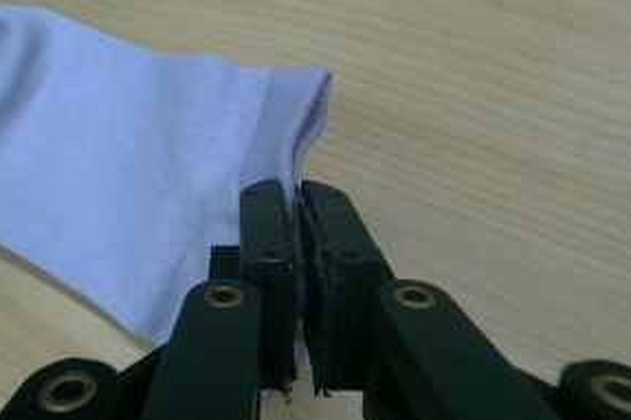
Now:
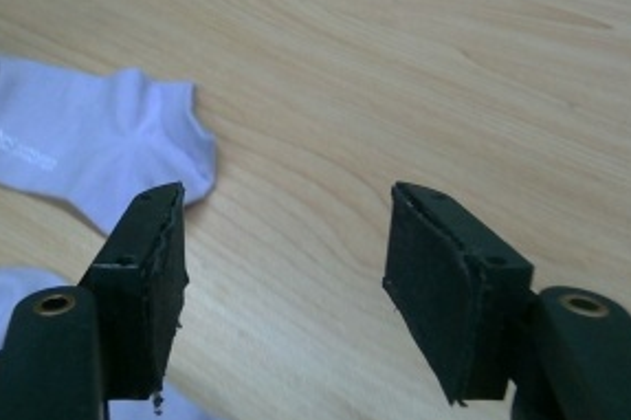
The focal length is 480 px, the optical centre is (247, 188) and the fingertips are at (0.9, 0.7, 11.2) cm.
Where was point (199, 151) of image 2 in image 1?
out of view
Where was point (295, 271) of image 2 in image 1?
[62, 0]
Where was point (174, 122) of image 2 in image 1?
out of view
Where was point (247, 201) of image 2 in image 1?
out of view
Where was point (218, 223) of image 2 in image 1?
out of view
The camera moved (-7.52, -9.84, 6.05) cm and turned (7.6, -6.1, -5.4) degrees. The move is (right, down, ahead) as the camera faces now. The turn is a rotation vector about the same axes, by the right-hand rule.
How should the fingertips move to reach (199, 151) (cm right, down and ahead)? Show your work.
Match in image 1: out of view, so can't triangulate
Estimated depth ≈ 21.8 cm
Right of the camera = (x − centre x) × depth / focal length = (199 − 247) × 21.8 / 480 = -2.2 cm
Down from the camera = (y − centre y) × depth / focal length = (151 − 188) × 21.8 / 480 = -1.7 cm
From the fingertips = (right, down, depth) − fingertips = (-2.2, -1.7, 21.8) − (0.9, 0.7, 11.2) = (-3.1, -2.4, 10.6) cm
Is that point where the fingertips would close? no
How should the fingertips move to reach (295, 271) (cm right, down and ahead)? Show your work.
Match in image 1: (62, 0)
Lens distortion: small
With the camera's turn undone = (62, 0) rotated by (-7.6, 6.1, 5.4) degrees = (139, 62)
Parallax in y = 62 − 271 = -209 px
Pixels from centre = 62 − 188 = -126 px
Depth = (focal length × move down − pixels from centre × move ahead) / parallax = (480 × (-9.84) − (-126) × 6.05) / (-209) = (-4723.2 − (-762.3)) / (-209) = -3960.9 / (-209) = 19.0 cm
Right of the camera = (x − centre x) × depth / focal length = (295 − 247) × 19.0 / 480 = 1.9 cm
Down from the camera = (y − centre y) × depth / focal length = (271 − 188) × 19.0 / 480 = 3.3 cm
From the fingertips = (right, down, depth) − fingertips = (1.9, 3.3, 19.0) − (0.9, 0.7, 11.2) = (1.0, 2.6, 7.8) cm
Is that point where the fingertips would close? no
